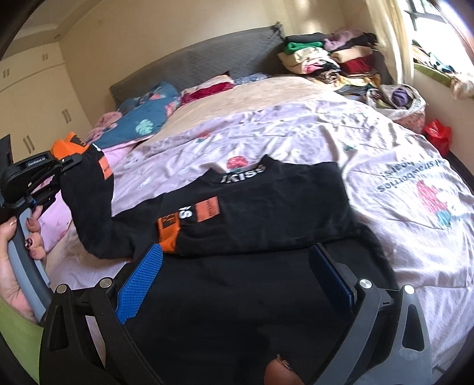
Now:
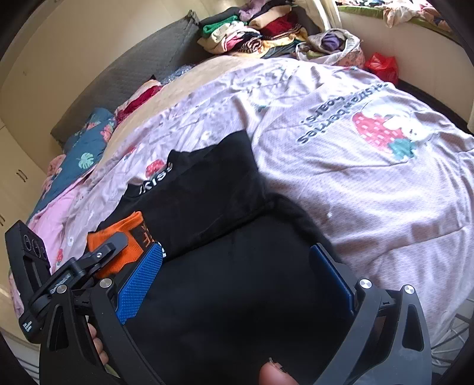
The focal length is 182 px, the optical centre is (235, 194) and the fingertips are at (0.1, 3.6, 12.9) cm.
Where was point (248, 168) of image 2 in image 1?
[344, 197]
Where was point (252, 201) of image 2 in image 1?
[345, 225]
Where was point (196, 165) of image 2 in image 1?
[292, 177]
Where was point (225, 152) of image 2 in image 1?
[323, 176]
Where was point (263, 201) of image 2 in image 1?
[353, 228]
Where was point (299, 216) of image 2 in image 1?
[376, 246]
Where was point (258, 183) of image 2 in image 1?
[350, 212]
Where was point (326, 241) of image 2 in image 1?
[391, 268]
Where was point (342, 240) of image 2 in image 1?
[399, 270]
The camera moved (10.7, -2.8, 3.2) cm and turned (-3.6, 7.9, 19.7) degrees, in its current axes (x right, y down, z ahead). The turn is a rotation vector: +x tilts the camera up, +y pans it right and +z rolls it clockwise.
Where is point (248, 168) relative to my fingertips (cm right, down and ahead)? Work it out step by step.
Same point in image 1: (344, 197)
Lens distortion: too large to triangulate
Depth by eye ≈ 23.9 cm
Right of the camera = (x - centre x) · depth / focal length = (248 - 235) · 23.9 / 182 = 1.7 cm
Down from the camera = (y - centre y) · depth / focal length = (168 - 194) · 23.9 / 182 = -3.4 cm
From the fingertips = (right, down, depth) - fingertips = (1.7, -3.4, 23.9) - (0.1, 3.6, 12.9) = (1.6, -7.0, 11.0) cm
Between the fingers? no
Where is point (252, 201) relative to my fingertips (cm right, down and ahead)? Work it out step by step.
Same point in image 1: (345, 225)
Lens distortion: too large to triangulate
Depth by eye ≈ 21.0 cm
Right of the camera = (x - centre x) · depth / focal length = (252 - 235) · 21.0 / 182 = 2.0 cm
Down from the camera = (y - centre y) · depth / focal length = (201 - 194) · 21.0 / 182 = 0.8 cm
From the fingertips = (right, down, depth) - fingertips = (2.0, 0.8, 21.0) - (0.1, 3.6, 12.9) = (1.9, -2.8, 8.1) cm
Between the fingers? no
